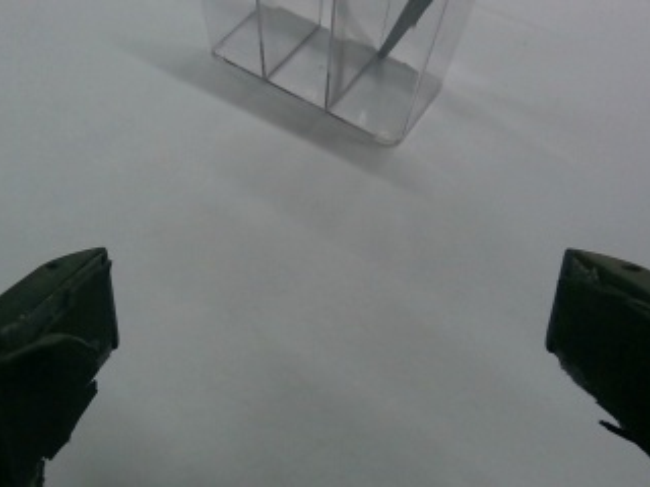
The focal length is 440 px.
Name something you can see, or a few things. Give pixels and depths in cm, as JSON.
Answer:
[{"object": "box", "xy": [336, 61], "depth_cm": 20.5}]

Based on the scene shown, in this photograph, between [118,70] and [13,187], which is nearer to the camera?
[13,187]

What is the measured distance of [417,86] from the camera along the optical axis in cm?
19.8

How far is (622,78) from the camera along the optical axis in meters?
0.264

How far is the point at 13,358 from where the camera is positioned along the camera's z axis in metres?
0.057

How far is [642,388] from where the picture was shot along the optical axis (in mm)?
73

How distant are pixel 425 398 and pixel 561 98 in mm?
185

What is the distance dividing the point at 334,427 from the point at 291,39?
6.94 inches

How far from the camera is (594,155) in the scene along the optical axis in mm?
239

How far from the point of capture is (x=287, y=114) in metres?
0.241

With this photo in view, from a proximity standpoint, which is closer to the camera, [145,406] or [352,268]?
[145,406]

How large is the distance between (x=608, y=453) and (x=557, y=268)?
7.6 cm

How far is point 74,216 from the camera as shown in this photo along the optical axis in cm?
20.7

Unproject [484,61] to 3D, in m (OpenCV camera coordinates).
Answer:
(0.092, -0.106, 0.265)

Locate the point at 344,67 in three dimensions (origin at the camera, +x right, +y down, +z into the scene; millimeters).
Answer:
(9, -82, 206)

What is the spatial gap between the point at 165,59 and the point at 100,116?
5.3 cm

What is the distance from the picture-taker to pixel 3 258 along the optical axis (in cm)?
19.5

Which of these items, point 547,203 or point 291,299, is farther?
point 547,203
